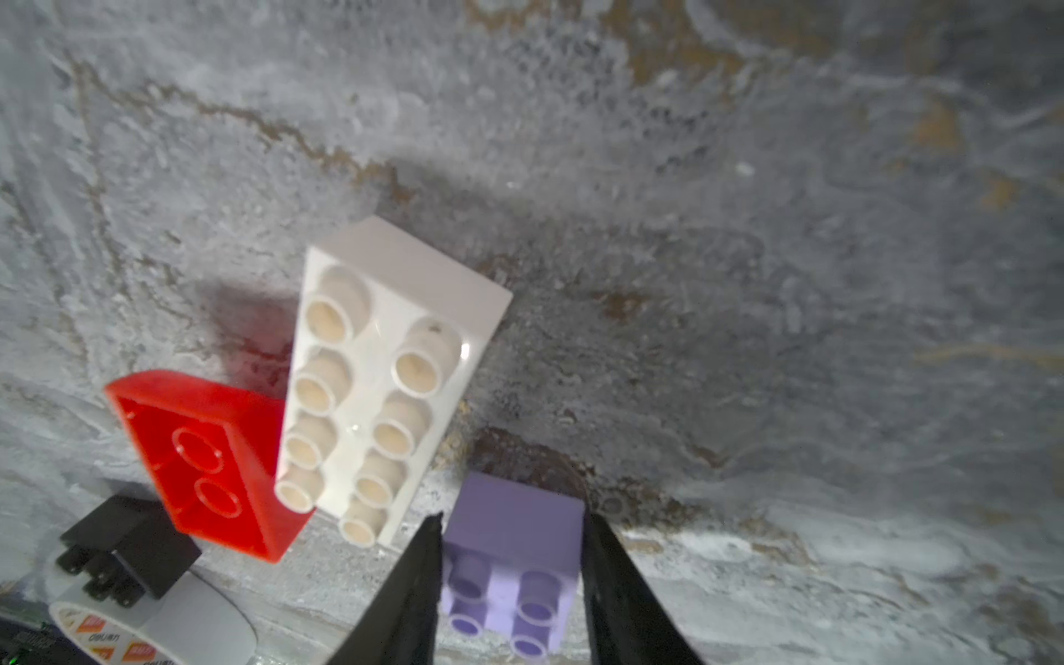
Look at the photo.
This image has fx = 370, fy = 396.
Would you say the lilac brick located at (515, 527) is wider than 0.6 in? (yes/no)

Yes.

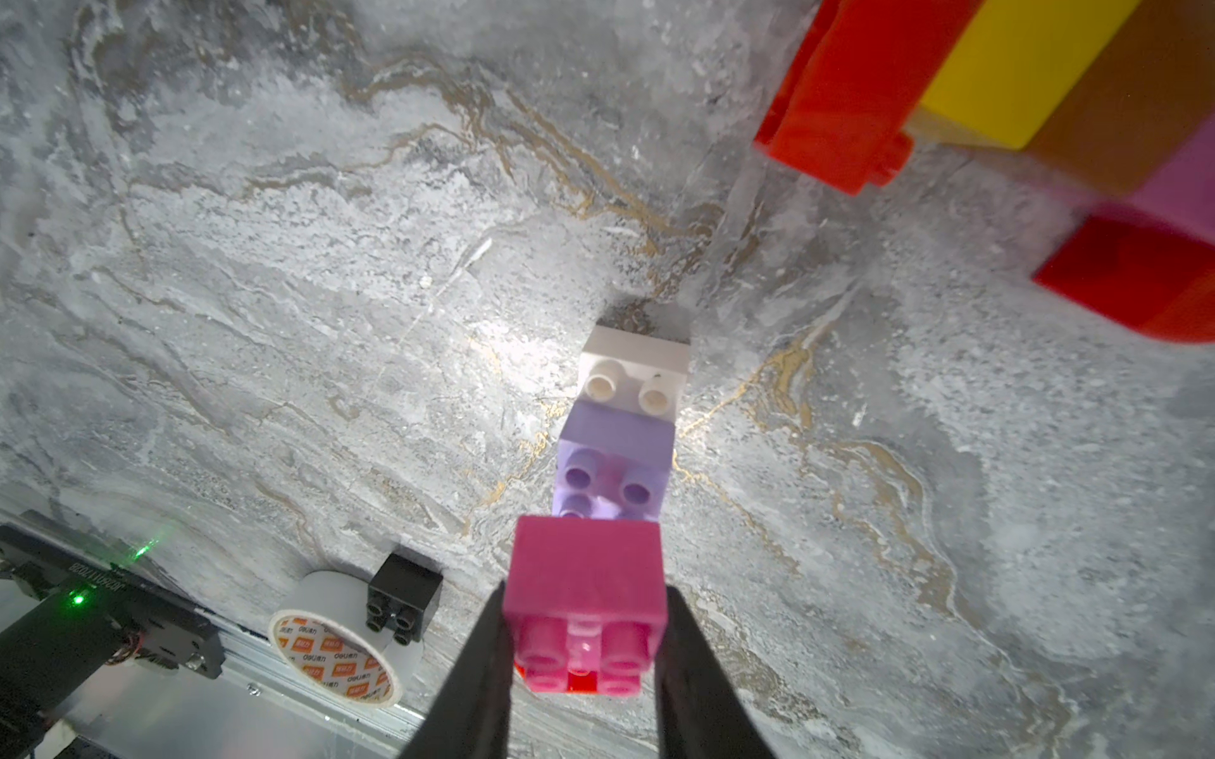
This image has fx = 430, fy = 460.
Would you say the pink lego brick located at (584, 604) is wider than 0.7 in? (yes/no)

Yes.

